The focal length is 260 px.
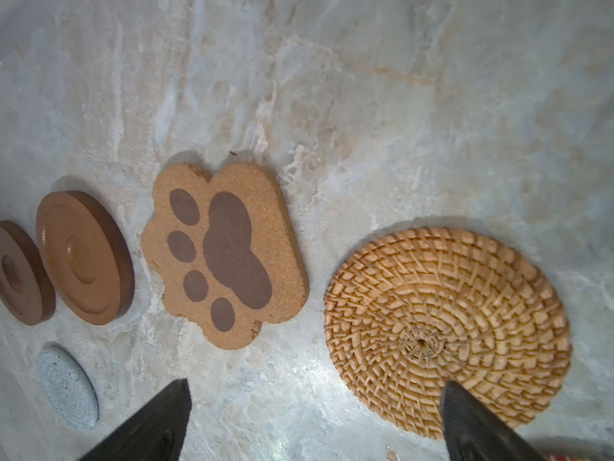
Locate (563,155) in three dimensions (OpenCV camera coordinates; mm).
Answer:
(93, -25, 95)

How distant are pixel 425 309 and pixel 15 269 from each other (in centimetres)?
40.1

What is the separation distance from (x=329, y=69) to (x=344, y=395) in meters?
0.166

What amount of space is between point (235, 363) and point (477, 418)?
0.158m

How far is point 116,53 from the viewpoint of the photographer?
0.168 m

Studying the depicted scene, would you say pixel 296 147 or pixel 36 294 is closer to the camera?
pixel 296 147

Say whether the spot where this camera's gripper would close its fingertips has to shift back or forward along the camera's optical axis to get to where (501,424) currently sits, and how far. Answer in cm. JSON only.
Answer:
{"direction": "back", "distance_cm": 2.4}

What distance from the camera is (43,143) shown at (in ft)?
0.720

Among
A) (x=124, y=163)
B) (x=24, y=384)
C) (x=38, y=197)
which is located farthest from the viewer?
(x=24, y=384)

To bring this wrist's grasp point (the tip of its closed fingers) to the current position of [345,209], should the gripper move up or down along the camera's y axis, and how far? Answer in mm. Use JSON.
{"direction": "up", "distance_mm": 66}

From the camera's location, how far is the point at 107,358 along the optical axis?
258 mm

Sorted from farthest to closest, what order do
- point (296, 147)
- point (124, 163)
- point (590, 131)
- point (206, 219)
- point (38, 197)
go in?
point (38, 197)
point (124, 163)
point (206, 219)
point (296, 147)
point (590, 131)

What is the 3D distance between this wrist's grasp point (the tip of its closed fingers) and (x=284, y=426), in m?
0.116

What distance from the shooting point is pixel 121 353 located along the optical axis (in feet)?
0.803

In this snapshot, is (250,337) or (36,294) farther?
(36,294)

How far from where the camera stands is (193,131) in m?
0.158

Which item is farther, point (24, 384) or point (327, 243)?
point (24, 384)

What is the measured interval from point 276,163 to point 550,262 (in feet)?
0.422

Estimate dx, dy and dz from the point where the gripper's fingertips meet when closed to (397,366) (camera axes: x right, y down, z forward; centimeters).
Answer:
(4.9, 1.1, 4.2)

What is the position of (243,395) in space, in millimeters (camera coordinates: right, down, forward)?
(-48, 116, 188)

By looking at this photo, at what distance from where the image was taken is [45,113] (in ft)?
0.687

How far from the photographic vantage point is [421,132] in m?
0.111

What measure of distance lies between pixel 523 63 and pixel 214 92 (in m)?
0.138

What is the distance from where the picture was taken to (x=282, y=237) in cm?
14.1

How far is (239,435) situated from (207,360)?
0.211 feet

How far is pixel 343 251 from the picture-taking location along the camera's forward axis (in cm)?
13.7

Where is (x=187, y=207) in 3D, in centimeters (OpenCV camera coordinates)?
(-7.5, -1.3, 16.3)
